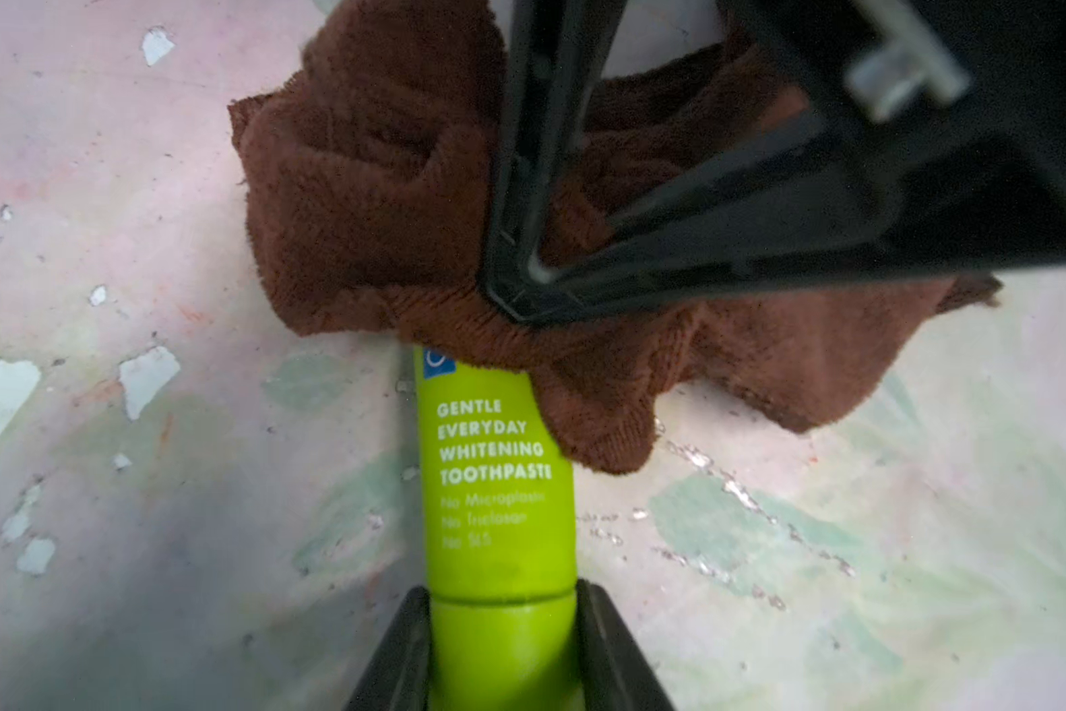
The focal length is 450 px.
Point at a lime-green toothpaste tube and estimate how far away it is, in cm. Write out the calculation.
Location: (494, 468)
Opposite edges: (426, 532), (574, 525)
Size in pixels = sqrt((574 - 426)**2 + (532 - 525)**2) = 148 px
Actual size ~ 2.9 cm
Distance from the camera = focal length * actual size / size in pixels = 450 * 2.9 / 148 = 8.8 cm
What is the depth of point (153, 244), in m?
0.117
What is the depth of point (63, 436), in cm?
10.5
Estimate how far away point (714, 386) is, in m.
0.111
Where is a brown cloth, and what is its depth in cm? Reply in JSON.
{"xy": [364, 147], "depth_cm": 7.6}
